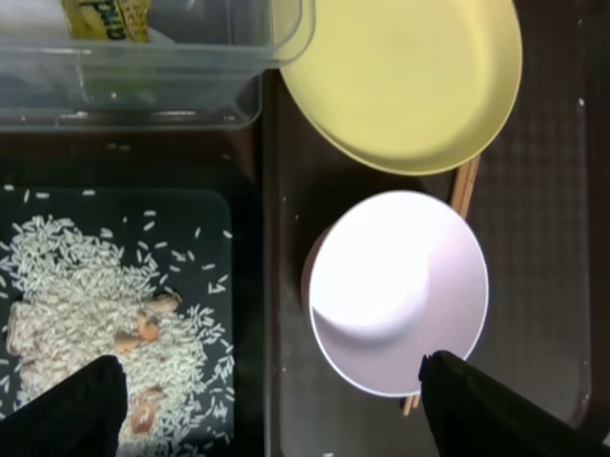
[request] Tell me the distance from the viewpoint to the spot at pixel (46, 208).
[reply] It's about 21.7 centimeters away.
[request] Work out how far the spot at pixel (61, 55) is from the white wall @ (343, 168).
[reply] I can't answer that: there isn't a white wall in the photo.
[request] What's the camera depth reading for the spot at pixel (27, 288)?
[reply] It's 21.2 centimeters away.
[request] Locate the white bowl with one point.
[reply] (394, 292)
